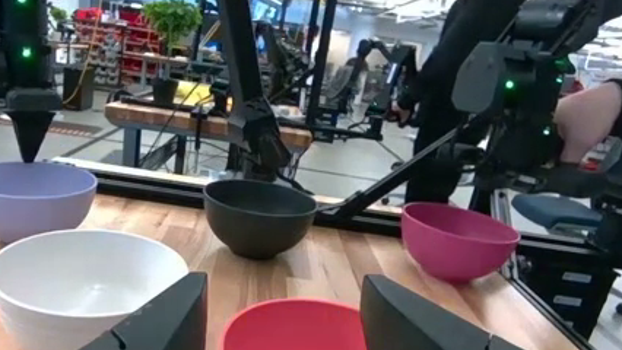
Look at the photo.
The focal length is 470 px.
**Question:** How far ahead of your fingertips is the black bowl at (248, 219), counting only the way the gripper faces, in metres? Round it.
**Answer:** That'd be 0.42 metres.

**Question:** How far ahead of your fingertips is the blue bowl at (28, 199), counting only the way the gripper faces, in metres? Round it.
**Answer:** That'd be 0.36 metres.

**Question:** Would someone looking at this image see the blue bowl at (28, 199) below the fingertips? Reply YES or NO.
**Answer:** NO.

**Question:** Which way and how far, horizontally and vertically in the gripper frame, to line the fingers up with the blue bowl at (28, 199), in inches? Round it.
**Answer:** You'd move 9 inches left and 4 inches down.

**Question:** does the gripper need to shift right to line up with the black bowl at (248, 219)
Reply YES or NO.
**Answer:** NO

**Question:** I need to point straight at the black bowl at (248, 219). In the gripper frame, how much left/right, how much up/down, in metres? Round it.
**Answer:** You'd move 0.01 metres left and 0.14 metres down.

